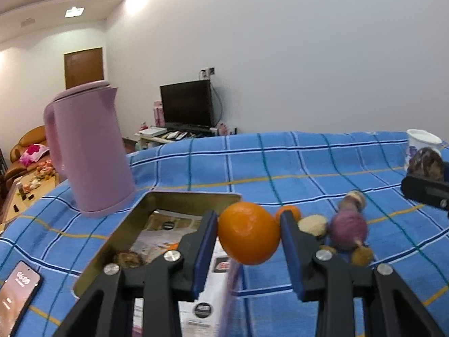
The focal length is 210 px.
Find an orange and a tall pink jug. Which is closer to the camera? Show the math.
Orange: at (249, 232), depth: about 10.7 cm
Tall pink jug: at (81, 124), depth: about 24.6 cm
Comparison: 10.7 < 24.6
Closer to the camera: orange
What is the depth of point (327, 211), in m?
0.300
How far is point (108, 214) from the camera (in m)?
0.302
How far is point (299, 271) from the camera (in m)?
0.072
